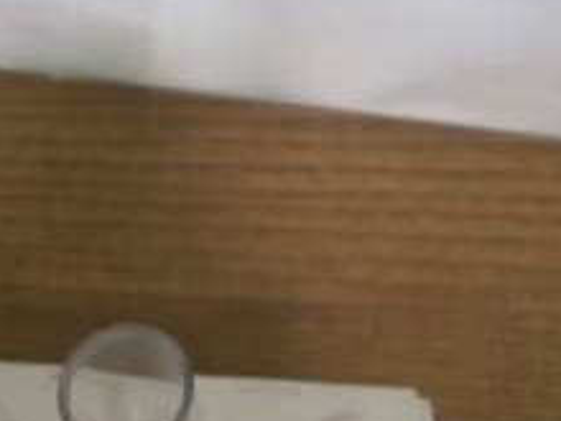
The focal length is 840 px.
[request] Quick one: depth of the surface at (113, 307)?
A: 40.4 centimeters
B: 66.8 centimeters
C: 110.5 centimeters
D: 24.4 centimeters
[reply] D
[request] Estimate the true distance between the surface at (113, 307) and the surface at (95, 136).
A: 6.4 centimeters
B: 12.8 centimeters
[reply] A
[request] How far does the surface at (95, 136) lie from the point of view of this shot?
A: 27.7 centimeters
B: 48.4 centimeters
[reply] A
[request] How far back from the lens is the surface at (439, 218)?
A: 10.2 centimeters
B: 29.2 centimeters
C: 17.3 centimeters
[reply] B
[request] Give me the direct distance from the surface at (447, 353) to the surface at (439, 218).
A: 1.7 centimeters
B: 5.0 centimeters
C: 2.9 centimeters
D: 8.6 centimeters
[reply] B
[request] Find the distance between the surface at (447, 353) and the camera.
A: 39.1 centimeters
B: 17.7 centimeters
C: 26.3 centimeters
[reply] C
